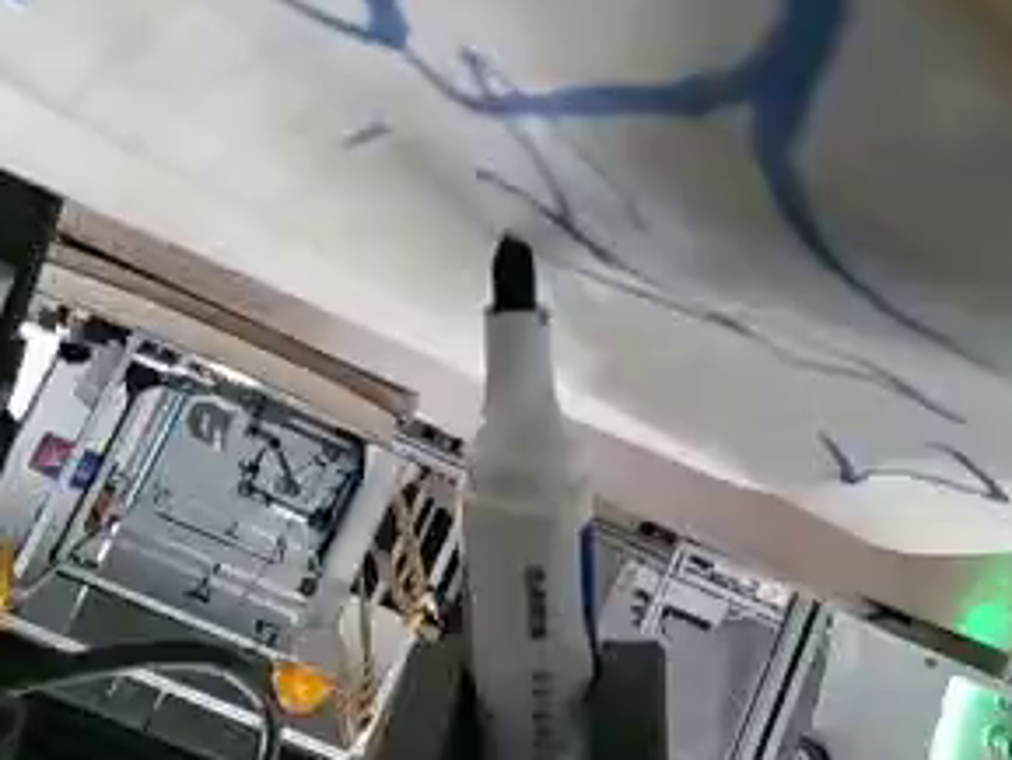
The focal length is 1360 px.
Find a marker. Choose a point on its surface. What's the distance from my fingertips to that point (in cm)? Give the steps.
Where the fingertips would meet: at (546, 695), depth ≈ 15.6 cm
Marker: at (527, 509), depth ≈ 13.4 cm
Forward = object depth − fingertip depth = 13.4 − 15.6 = -2.2 cm
Right of the fingertips ≈ -0.1 cm
Down from the fingertips ≈ -2.6 cm
Distance = √(forward² + right² + down²) = √((-2.2)² + (-0.1)² + (-2.6)²) = 3.4 cm
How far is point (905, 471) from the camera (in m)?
0.159
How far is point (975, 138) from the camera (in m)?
0.069
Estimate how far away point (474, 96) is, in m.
0.093
